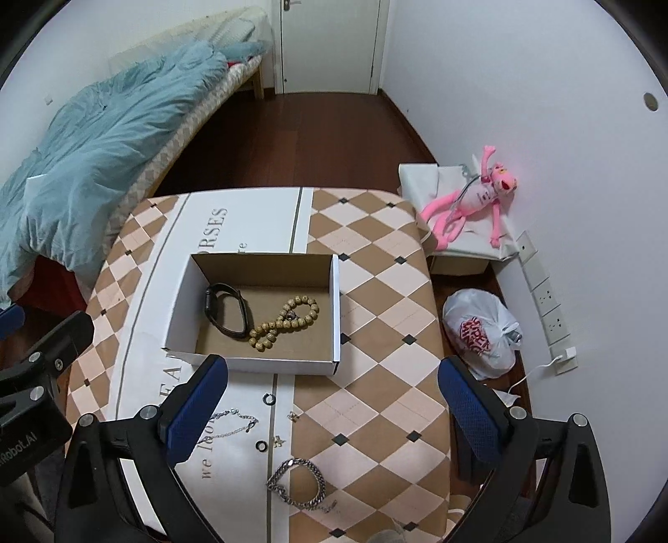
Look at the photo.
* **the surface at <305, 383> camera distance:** 27.4 cm
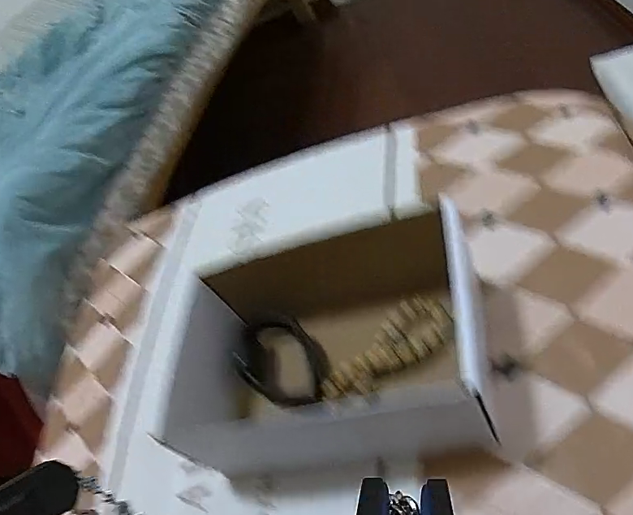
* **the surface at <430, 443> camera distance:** 24.0 cm
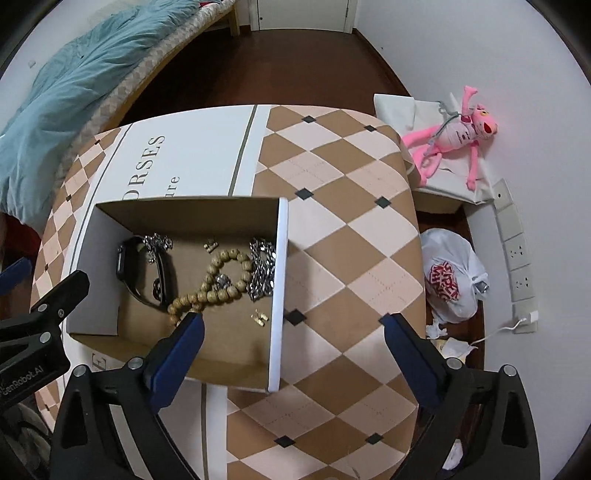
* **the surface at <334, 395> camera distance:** 16.6 cm
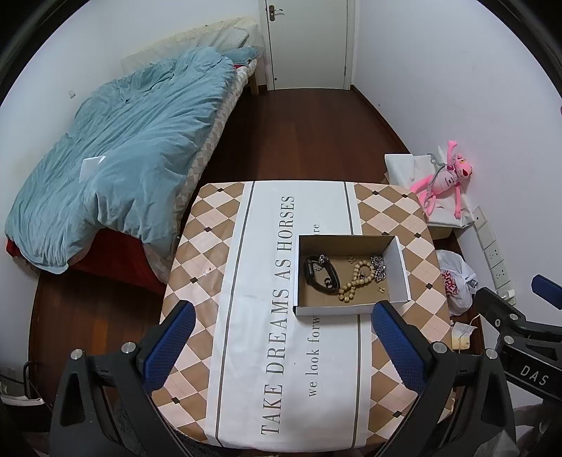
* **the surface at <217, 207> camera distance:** 48.4 cm
